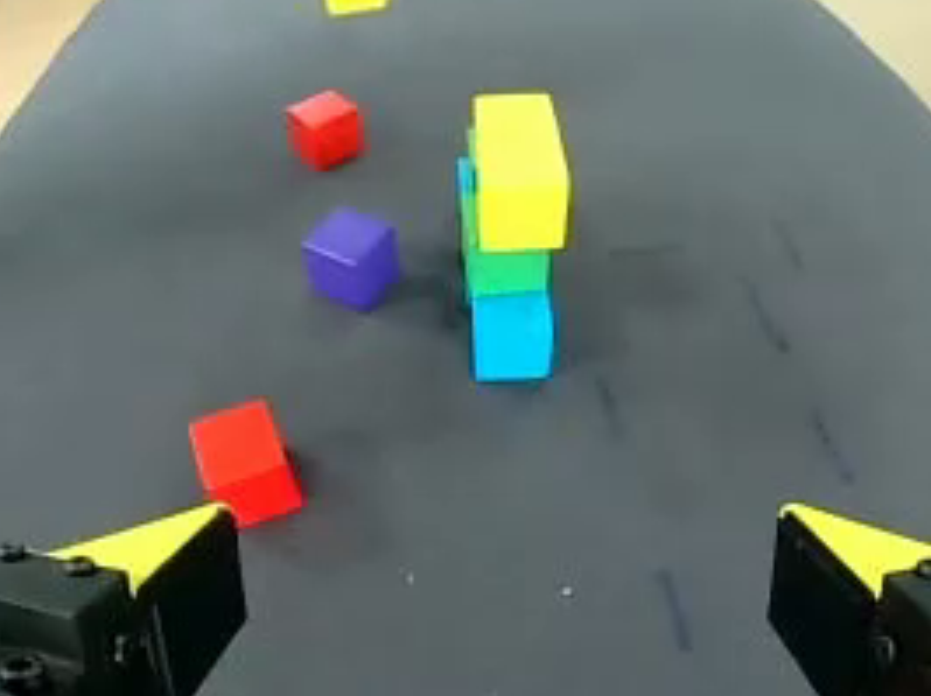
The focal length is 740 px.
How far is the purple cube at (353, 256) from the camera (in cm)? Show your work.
Real size ~ 4.4 cm
Edges: (308, 234), (396, 278)
Apparent size = sqrt((396 - 308)**2 + (278 - 234)**2) = 98 px
Depth = focal length * real size / apparent size = 740 * 4.4 / 98 = 33.2 cm
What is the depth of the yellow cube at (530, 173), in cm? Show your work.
Real size ~ 3.0 cm
Edges: (477, 173), (565, 173)
Apparent size = 565 - 477 = 88 px
Depth = focal length * real size / apparent size = 740 * 3.0 / 88 = 25.2 cm
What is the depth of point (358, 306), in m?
0.32
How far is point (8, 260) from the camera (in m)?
0.34
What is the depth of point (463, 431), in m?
0.28
